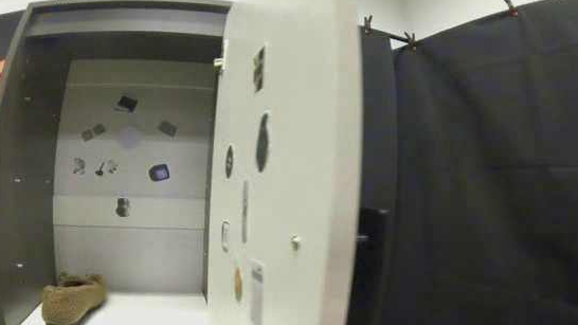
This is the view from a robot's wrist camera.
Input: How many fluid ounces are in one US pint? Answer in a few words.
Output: 16 fluid ounces
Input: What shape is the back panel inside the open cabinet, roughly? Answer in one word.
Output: Rectangular
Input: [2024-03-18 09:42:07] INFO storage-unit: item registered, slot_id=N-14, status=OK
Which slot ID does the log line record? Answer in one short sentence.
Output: The log line records slot ID N-14.
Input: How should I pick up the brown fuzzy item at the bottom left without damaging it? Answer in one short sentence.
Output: Grip it gently by its sides and lift it straight up so its soft surface isn't snagged.
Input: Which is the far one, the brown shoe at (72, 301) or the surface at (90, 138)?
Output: surface at (90, 138)
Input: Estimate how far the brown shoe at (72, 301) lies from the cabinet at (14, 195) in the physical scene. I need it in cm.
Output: 21.5
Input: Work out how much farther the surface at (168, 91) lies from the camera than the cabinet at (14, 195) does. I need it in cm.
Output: 33.1
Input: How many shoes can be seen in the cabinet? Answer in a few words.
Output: Just one
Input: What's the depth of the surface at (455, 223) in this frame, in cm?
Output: 100.9
